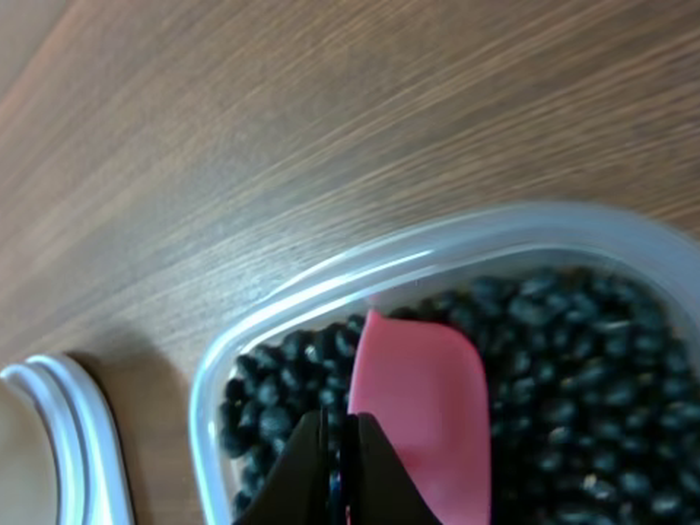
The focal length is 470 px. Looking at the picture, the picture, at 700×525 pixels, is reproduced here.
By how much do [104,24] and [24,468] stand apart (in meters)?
0.296

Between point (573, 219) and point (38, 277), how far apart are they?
403mm

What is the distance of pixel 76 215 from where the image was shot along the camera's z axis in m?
0.351

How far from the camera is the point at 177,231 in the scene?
283mm

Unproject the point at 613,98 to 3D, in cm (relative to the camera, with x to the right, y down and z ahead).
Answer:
(8.7, -5.4, 15.7)

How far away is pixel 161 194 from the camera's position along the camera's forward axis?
0.292m

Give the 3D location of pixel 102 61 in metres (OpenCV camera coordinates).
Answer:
(-0.176, -0.142, 0.329)

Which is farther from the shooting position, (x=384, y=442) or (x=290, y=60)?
(x=290, y=60)

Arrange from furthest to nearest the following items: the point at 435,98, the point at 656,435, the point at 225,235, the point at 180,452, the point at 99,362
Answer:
the point at 99,362, the point at 180,452, the point at 225,235, the point at 435,98, the point at 656,435

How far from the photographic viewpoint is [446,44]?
0.188 meters

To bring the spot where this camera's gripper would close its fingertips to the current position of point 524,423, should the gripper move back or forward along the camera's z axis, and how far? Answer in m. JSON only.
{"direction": "forward", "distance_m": 0.051}

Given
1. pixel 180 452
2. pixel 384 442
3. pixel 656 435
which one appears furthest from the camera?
pixel 180 452

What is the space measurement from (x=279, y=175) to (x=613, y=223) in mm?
150

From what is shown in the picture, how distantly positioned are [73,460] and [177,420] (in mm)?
74

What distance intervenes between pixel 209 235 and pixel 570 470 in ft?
0.681

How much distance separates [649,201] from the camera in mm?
151

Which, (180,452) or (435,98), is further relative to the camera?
(180,452)

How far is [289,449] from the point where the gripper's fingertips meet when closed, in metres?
0.022

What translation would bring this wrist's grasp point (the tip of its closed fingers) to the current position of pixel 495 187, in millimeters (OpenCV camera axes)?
(56, -63, 83)

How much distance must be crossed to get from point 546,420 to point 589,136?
9.4 cm

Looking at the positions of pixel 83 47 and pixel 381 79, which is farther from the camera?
pixel 83 47

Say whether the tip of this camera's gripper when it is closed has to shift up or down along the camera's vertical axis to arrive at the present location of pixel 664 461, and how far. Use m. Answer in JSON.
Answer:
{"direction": "down", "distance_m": 0.019}

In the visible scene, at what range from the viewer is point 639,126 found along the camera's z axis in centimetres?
15.2

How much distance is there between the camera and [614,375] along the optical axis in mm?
136

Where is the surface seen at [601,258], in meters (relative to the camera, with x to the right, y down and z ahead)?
(0.082, -0.001, 0.156)

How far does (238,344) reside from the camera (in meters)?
0.251

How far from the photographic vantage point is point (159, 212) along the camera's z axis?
0.293m
